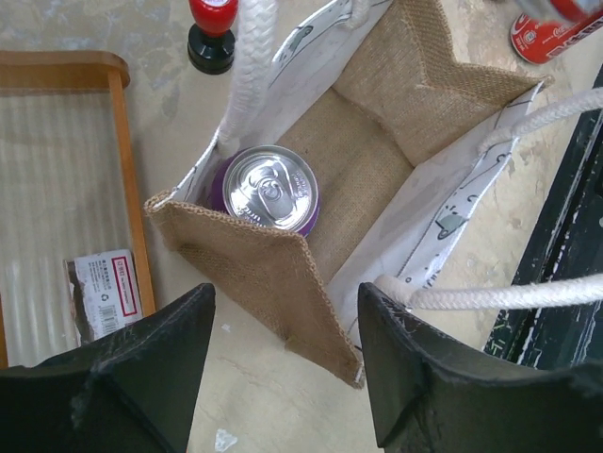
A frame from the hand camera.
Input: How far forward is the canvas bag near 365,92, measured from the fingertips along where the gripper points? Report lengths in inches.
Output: 8.1in.
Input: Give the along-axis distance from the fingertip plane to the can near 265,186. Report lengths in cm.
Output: 7.5cm.
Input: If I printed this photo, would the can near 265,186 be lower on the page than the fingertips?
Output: No.
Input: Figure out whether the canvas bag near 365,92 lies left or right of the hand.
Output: Right.
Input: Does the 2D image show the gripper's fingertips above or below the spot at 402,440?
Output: Above.
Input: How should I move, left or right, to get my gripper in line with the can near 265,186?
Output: Left.
